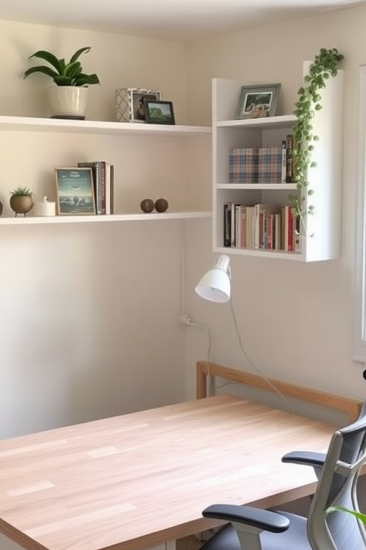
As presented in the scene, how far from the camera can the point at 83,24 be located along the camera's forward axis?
12.8ft

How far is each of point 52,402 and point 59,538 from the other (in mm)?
1722

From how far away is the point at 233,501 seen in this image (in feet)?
8.88

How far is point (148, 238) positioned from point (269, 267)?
0.70m

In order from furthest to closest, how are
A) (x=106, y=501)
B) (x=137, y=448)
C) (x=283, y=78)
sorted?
(x=283, y=78) > (x=137, y=448) > (x=106, y=501)

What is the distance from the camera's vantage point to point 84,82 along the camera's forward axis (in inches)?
151

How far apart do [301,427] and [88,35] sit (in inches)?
79.7

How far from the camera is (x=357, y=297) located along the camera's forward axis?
11.6 feet

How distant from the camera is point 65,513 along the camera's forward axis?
8.38 ft

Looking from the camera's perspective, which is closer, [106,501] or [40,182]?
[106,501]

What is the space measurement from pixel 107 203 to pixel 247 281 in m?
0.75

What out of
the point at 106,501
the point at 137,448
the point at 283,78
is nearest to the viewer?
the point at 106,501

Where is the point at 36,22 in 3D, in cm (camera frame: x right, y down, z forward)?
(-64, -111, 384)

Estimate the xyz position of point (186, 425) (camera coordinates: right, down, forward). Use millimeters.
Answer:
(15, 611, 3528)

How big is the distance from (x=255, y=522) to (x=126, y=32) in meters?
2.49

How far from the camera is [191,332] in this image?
4.49 meters

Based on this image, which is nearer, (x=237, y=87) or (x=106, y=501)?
(x=106, y=501)

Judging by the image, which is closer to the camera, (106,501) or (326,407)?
(106,501)

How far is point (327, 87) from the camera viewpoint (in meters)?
3.45

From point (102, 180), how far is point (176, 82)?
791mm

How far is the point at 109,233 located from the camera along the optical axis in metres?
4.21

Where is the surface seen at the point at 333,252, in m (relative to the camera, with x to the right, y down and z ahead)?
(0.62, -0.09, 3.56)

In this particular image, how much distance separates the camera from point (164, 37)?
13.8ft
